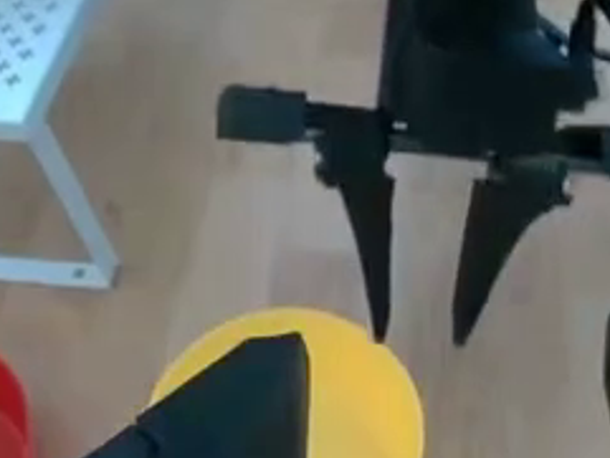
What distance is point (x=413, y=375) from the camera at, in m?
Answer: 0.404m
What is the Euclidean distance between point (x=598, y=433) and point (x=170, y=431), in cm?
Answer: 34.4cm
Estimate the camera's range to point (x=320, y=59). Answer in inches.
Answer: 21.4in
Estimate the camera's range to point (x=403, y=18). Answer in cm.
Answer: 30.1cm
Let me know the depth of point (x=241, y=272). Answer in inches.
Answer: 17.7in
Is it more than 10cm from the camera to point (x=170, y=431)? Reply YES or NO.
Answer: NO
